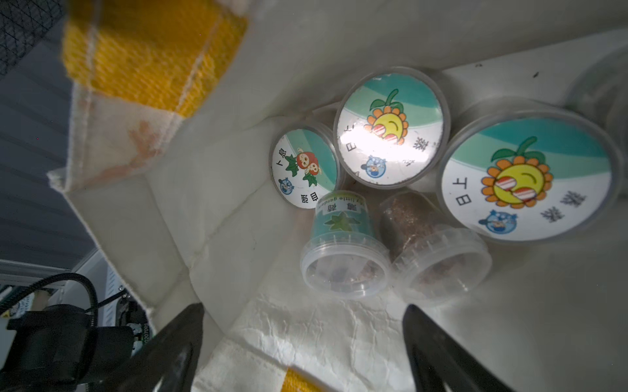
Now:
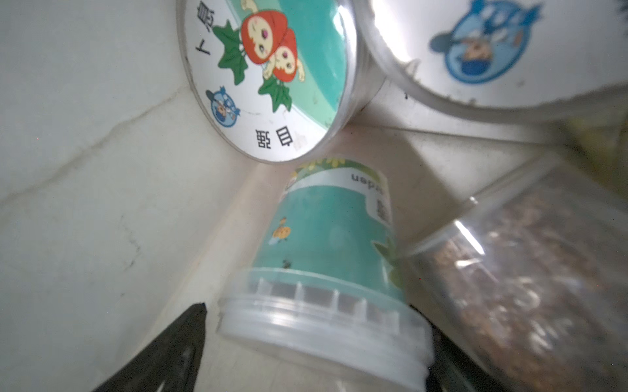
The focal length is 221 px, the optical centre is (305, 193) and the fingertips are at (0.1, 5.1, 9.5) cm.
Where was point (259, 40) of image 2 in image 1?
[303, 160]
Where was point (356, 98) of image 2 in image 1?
[343, 180]
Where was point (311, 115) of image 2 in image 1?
[325, 187]
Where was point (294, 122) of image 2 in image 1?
[318, 190]
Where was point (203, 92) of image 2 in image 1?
[277, 180]
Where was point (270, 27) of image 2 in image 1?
[308, 157]
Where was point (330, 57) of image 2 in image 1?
[331, 166]
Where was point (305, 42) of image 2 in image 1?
[321, 162]
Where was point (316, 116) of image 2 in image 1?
[327, 187]
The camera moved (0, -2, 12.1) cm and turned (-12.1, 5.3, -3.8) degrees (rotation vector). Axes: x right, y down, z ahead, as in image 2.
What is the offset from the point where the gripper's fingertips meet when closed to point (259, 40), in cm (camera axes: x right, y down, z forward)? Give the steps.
Match in image 1: (303, 160)
Lens distortion: small
With the camera's turn undone = (303, 160) rotated by (12.1, -5.3, 3.8) degrees = (286, 109)
Parallax in y = 109 - 40 = 69 px
Pixels from centre = 109 - 193 = -84 px
Depth = (focal length · move down - pixels from centre · move ahead) / parallax = (221 · (-2) - (-84) · 12.1) / 69 = (-442 - (-1016.4)) / 69 = 574.4 / 69 = 8.3 cm
Right of the camera ≈ -1.7 cm
Down from the camera ≈ -5.3 cm
Offset = (right, down, depth) - fingertips = (-1.7, -5.3, 8.3) - (0.1, 5.1, 9.5) = (-1.8, -10.4, -1.2) cm
Would closing now pinch that exact spot? no
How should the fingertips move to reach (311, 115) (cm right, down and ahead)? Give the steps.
Match in image 1: (325, 187)
Lens distortion: small, but non-square pixels can throw off triangulation
Estimated depth ≈ 8.9 cm
Right of the camera ≈ 0.3 cm
Down from the camera ≈ -2.9 cm
Offset = (right, down, depth) - fingertips = (0.3, -2.9, 8.9) - (0.1, 5.1, 9.5) = (0.2, -8.0, -0.6) cm
Would closing now pinch that exact spot? no
